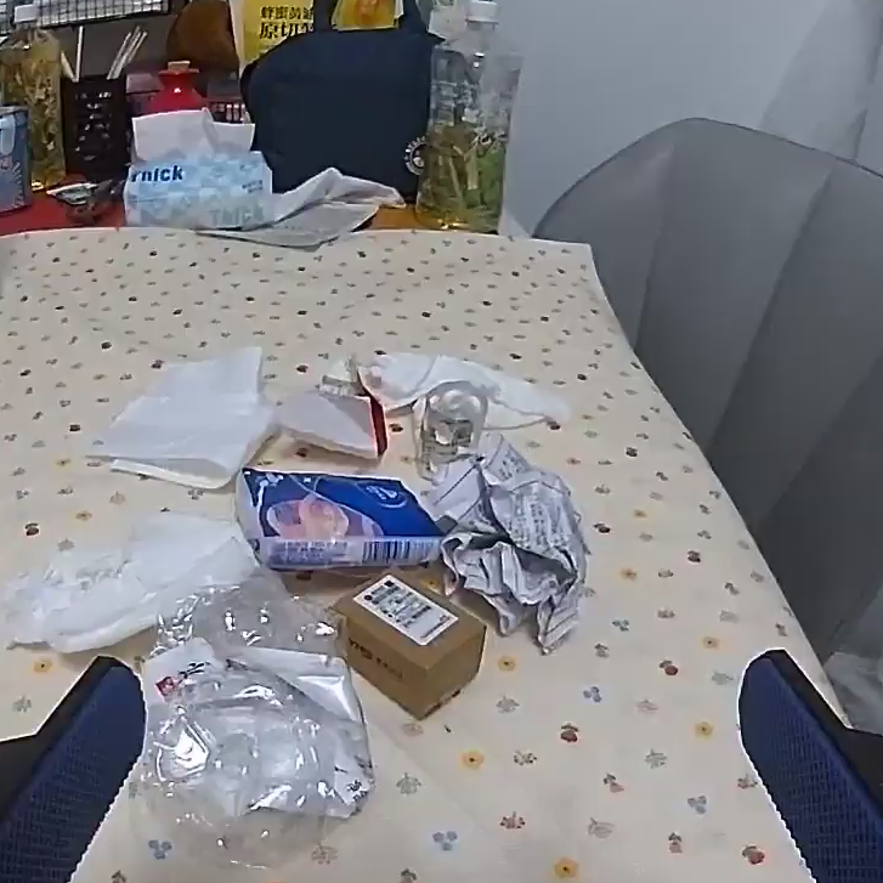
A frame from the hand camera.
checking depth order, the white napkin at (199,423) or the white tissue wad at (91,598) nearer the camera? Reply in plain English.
The white tissue wad is nearer.
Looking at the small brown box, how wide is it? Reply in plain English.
Around 5.2 cm across.
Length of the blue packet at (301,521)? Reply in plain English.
Somewhere around 7.6 cm.
